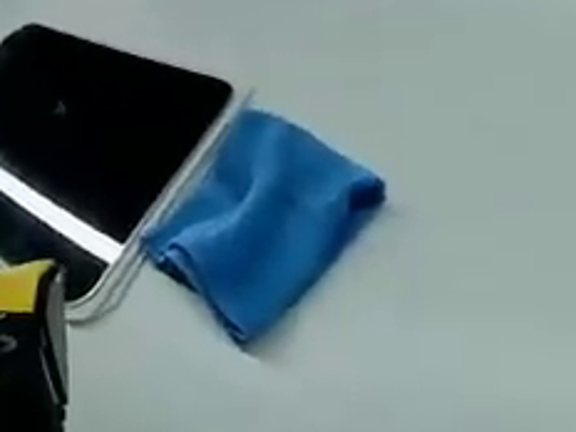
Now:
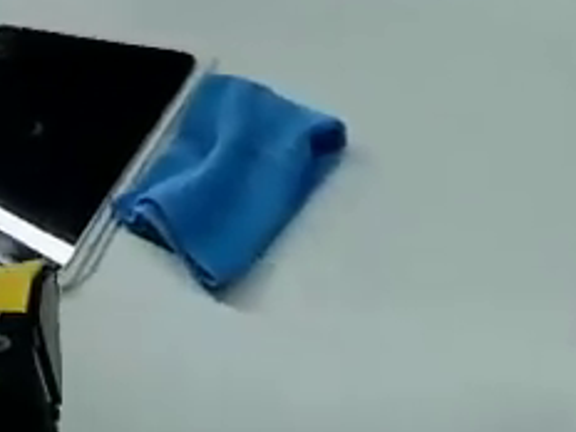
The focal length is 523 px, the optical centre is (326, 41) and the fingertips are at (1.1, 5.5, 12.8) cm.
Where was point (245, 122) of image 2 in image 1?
[282, 167]
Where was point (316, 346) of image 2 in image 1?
[338, 405]
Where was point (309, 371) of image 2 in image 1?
[328, 428]
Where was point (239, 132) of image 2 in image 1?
[276, 178]
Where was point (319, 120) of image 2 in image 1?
[360, 176]
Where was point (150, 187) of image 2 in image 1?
[181, 229]
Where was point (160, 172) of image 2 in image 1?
[192, 212]
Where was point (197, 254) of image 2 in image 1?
[225, 306]
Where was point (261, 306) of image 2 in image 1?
[286, 359]
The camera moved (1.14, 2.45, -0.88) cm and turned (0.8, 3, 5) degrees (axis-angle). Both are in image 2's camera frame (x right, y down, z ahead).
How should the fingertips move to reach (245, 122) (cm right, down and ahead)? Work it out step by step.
Match in image 1: (282, 167)
Lens distortion: small
Without the rotation = (282, 167) rotated by (-0.8, -3, -5) degrees = (266, 180)
Disparity in y = 180 − 122 = 58 px
Pixels from centre = 180 − 41 = 139 px
Depth = (focal length × move down − pixels from centre × move ahead) / disparity = (523 × 2.45 − 139 × (-0.88)) / 58 = (1281.35 − (-122.32)) / 58 = 1403.67 / 58 = 24.2 cm
Right of the camera = (x − centre x) × depth / focal length = (245 − 326) × 24.2 / 523 = -3.7 cm
Down from the camera = (y − centre y) × depth / focal length = (122 − 41) × 24.2 / 523 = 3.7 cm
Offset = (right, down, depth) − fingertips = (-3.7, 3.7, 24.2) − (1.1, 5.5, 12.8) = (-4.8, -1.8, 11.4) cm
Between the fingers? no
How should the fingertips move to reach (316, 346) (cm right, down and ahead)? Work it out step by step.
Match in image 1: (338, 405)
Lens distortion: too large to triangulate
Estimated depth ≈ 16.9 cm
Right of the camera ≈ -0.4 cm
Down from the camera ≈ 11.3 cm
Offset = (right, down, depth) − fingertips = (-0.4, 11.3, 16.9) − (1.1, 5.5, 12.8) = (-1.5, 5.8, 4.1) cm
Between the fingers? no
